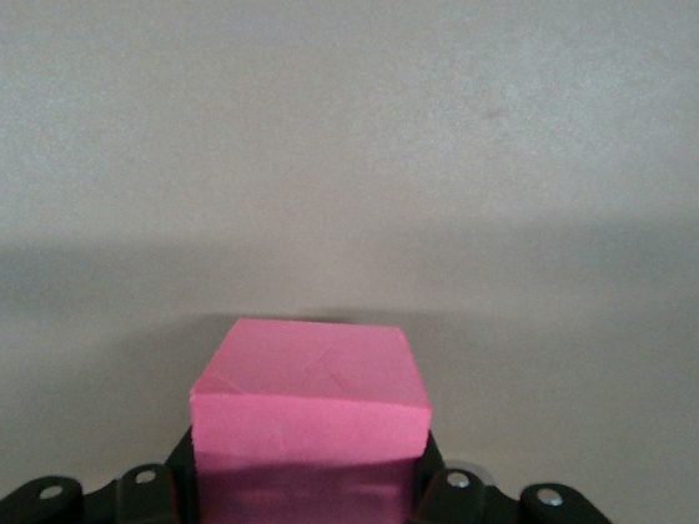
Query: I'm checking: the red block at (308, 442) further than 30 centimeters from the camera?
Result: no
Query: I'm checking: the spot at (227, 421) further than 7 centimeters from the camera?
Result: yes
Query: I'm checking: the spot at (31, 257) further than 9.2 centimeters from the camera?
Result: yes
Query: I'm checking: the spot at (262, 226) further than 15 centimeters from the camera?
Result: yes
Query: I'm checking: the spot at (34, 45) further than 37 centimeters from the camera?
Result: no
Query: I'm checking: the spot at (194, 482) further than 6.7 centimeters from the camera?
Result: yes
